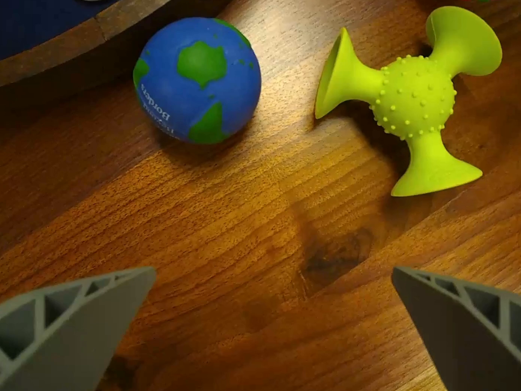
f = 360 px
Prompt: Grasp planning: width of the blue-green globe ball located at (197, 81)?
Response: ~60 mm

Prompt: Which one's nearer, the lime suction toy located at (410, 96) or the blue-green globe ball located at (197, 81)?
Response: the blue-green globe ball

